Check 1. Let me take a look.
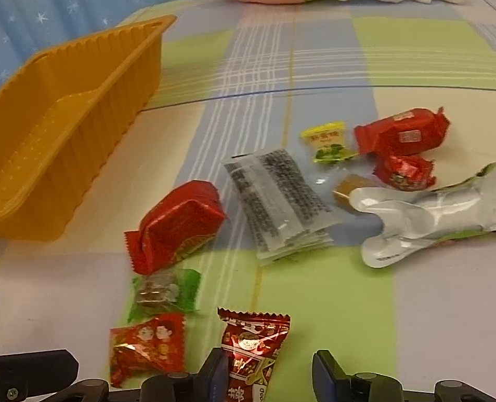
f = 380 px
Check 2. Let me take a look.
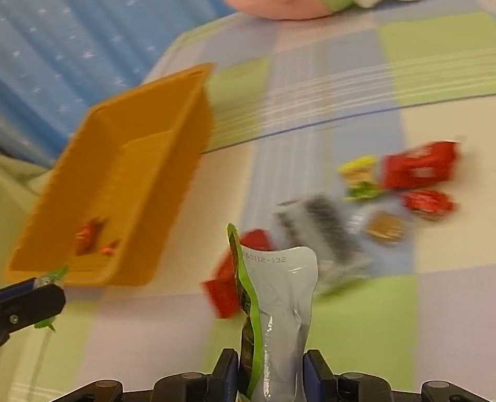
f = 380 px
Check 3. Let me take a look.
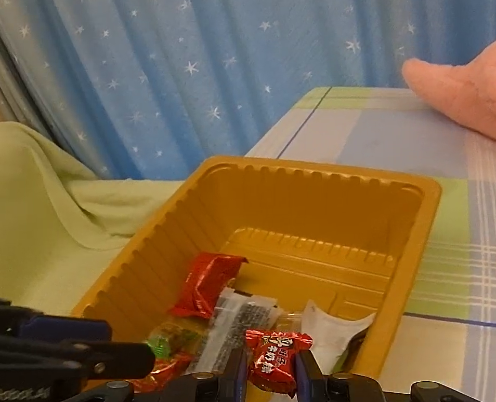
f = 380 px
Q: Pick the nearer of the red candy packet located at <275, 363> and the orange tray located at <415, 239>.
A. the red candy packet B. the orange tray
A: A
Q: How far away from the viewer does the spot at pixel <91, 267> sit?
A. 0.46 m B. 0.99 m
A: B
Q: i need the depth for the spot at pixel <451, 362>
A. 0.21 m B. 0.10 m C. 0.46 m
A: A
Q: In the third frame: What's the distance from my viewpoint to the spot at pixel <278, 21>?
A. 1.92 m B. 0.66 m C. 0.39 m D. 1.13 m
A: B
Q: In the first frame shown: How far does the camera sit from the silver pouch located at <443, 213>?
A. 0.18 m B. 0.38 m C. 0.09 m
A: A
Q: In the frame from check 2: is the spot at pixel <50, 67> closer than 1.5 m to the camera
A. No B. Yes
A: B
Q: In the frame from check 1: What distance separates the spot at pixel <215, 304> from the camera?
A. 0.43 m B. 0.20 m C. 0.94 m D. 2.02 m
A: B
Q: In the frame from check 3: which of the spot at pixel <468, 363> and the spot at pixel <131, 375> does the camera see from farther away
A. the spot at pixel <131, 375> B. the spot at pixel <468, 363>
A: B
